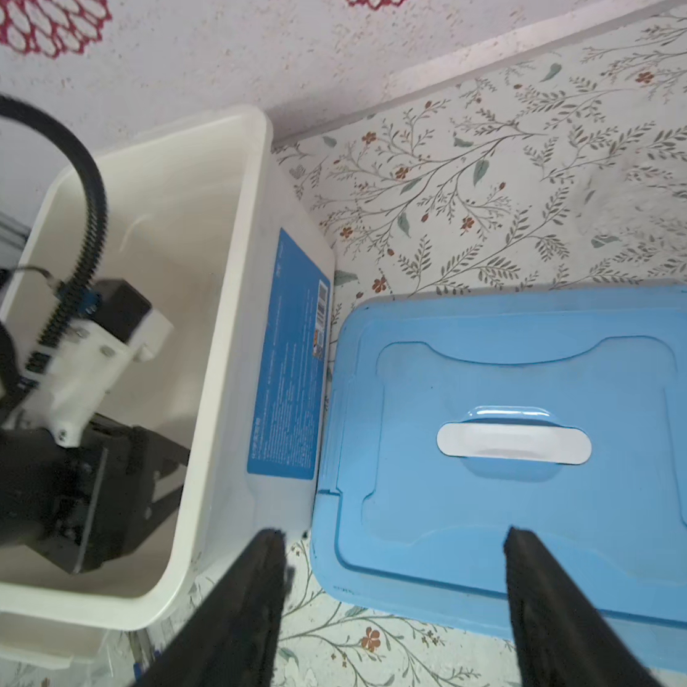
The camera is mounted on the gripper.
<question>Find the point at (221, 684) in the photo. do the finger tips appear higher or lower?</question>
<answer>higher</answer>
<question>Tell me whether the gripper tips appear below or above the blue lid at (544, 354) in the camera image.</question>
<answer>below</answer>
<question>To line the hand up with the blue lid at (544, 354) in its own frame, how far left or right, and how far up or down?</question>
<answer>12.6 cm to the right, 9.2 cm down</answer>
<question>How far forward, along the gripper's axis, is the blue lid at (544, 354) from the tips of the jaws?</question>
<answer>22.9 cm</answer>
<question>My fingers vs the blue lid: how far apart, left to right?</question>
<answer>12.6 cm to the right</answer>
